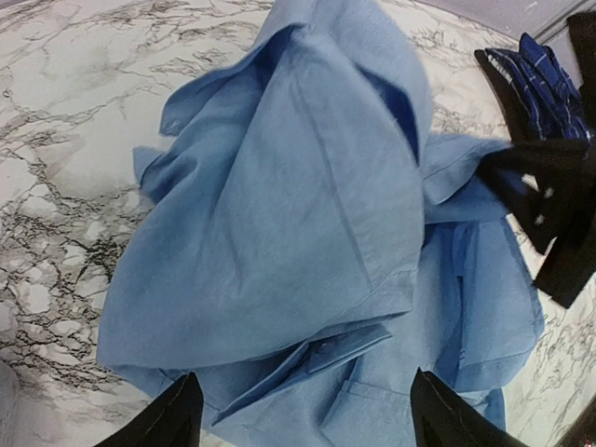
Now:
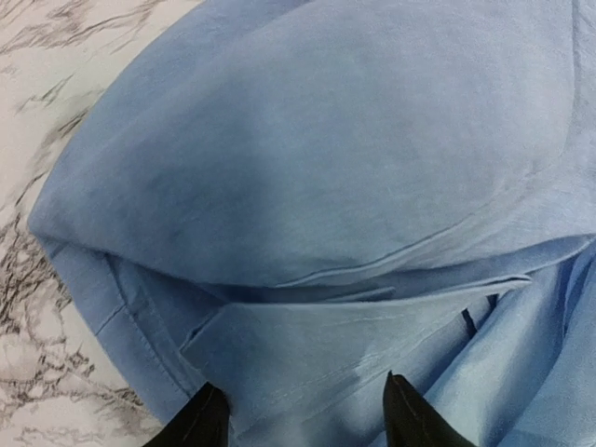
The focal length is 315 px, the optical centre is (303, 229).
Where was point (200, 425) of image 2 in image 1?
on the gripper
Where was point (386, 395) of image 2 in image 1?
on the gripper
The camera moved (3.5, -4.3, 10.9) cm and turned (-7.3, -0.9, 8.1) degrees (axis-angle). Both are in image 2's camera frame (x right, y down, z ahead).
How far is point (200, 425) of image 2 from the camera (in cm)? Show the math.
Match in image 1: it moves with the camera, so can't triangulate
Depth by eye: about 6.6 cm
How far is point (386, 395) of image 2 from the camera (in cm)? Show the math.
Match in image 1: it moves with the camera, so can't triangulate
Depth by eye: about 8.9 cm
